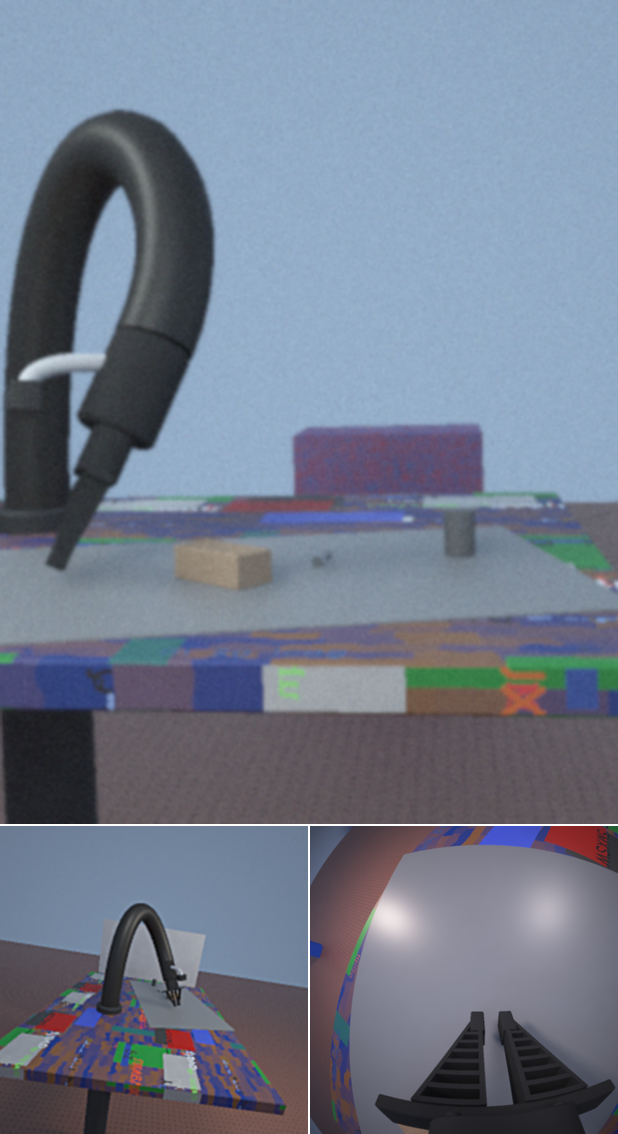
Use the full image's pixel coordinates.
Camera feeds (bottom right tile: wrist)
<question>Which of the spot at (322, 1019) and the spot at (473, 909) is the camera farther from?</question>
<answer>the spot at (322, 1019)</answer>
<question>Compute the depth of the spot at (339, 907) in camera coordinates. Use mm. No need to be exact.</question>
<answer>1242 mm</answer>
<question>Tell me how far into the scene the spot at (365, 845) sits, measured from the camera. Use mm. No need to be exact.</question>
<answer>1367 mm</answer>
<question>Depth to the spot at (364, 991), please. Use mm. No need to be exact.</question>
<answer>158 mm</answer>
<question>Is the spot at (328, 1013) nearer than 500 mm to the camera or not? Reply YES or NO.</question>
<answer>NO</answer>
